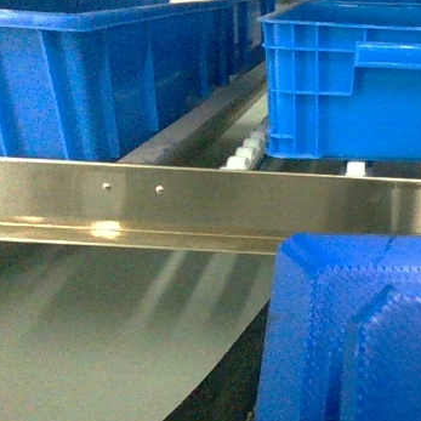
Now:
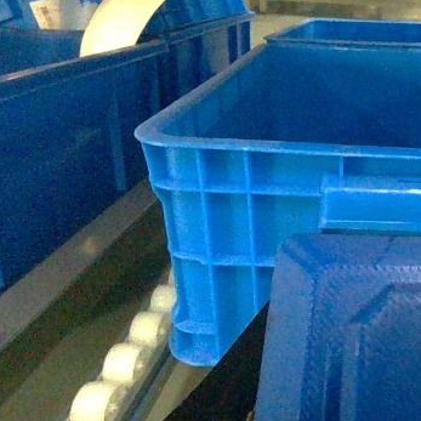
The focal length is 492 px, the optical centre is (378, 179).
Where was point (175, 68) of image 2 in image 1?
[231, 22]
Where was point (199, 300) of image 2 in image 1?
[285, 119]
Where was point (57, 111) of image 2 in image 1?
[179, 32]
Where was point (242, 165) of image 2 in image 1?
[314, 35]
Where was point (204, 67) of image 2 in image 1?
[247, 27]
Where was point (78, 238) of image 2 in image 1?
[191, 114]
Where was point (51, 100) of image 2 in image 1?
[177, 25]
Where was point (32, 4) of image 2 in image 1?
out of view
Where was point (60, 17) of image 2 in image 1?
out of view
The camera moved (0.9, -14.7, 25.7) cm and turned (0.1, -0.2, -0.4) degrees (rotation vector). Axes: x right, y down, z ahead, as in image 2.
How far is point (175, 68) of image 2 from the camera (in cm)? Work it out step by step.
In image 1: (231, 22)
Lens distortion: small
With the camera's turn undone = (231, 22) rotated by (-0.1, 0.2, 0.4) degrees = (234, 22)
Disparity in x = 234 - 175 = 59 px
Pixels from centre = 234 - 378 = -144 px
Depth = (focal length * move right - pixels from centre * move ahead) / disparity = (492 * 0.9 - (-144) * 25.7) / 59 = (442.8 - (-3700.8)) / 59 = 4143.6 / 59 = 70.2 cm
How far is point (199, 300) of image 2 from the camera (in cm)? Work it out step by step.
In image 1: (285, 119)
Lens distortion: small
With the camera's turn undone = (285, 119) rotated by (-0.1, 0.2, 0.4) degrees = (287, 119)
Disparity in y = 119 - 300 = -181 px
Pixels from centre = 119 - 179 = -60 px
Depth = (focal length * move down - pixels from centre * move ahead) / disparity = (492 * (-14.7) - (-60) * 25.7) / (-181) = (-7232.4 - (-1542)) / (-181) = -5690.4 / (-181) = 31.4 cm
